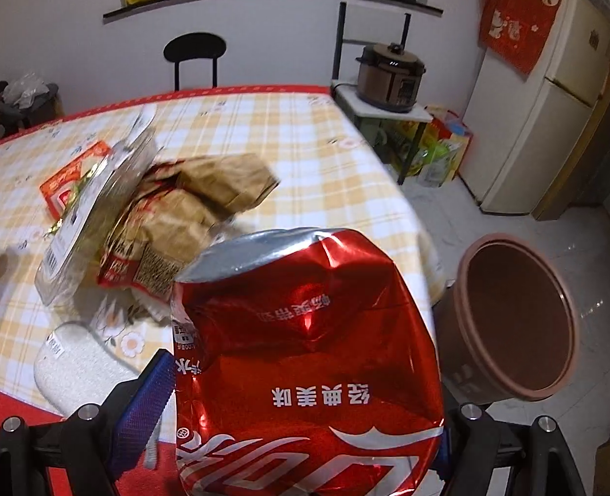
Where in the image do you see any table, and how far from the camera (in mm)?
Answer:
(x=304, y=148), 431 mm
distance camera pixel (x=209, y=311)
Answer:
86 mm
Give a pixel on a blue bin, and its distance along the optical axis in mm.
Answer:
blue bin not found
